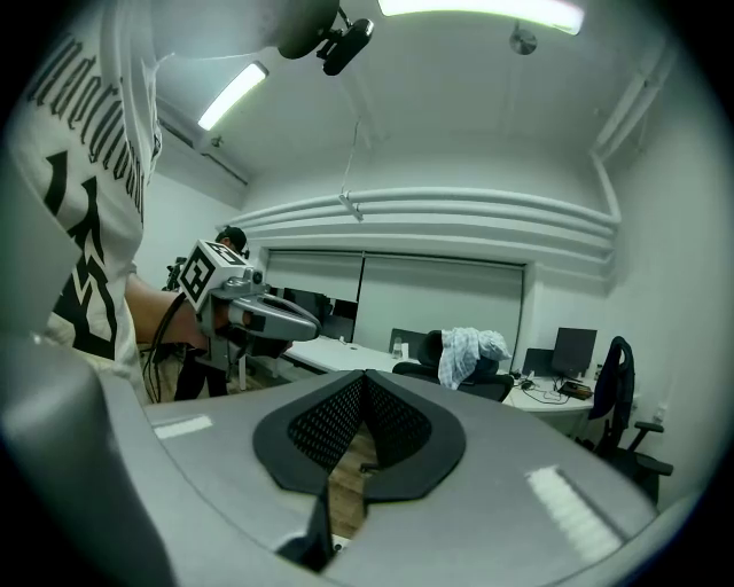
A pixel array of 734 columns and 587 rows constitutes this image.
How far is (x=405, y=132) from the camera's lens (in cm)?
169.8

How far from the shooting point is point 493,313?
147.8 cm

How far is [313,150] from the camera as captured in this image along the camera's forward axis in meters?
2.103

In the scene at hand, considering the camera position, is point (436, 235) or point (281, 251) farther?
point (281, 251)

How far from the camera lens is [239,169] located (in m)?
2.509

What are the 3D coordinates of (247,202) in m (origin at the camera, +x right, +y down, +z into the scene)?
(-2.270, -1.644, 2.681)

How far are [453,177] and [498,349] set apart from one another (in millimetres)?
1765

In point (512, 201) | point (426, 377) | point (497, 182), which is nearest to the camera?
point (426, 377)

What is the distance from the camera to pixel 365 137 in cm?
165.5

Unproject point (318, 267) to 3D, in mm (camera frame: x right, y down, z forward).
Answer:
(-656, -290, 2241)

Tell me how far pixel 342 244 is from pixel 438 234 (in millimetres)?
1041

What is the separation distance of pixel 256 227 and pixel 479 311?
3.162m

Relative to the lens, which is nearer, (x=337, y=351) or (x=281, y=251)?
(x=337, y=351)

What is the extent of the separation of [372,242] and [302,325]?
172.2 cm

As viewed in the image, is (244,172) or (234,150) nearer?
(234,150)

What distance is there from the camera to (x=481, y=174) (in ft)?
4.535

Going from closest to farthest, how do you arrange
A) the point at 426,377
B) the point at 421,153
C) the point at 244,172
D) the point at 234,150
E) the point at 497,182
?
the point at 426,377 < the point at 497,182 < the point at 421,153 < the point at 234,150 < the point at 244,172

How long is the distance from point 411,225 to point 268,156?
8.896 feet

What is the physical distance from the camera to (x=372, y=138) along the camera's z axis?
6.057 feet

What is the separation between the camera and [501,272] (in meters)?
1.483

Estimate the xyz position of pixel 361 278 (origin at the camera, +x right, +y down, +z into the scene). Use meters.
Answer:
(-0.069, -0.135, 2.009)

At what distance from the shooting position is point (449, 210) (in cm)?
119.7

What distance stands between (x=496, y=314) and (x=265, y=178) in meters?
4.012
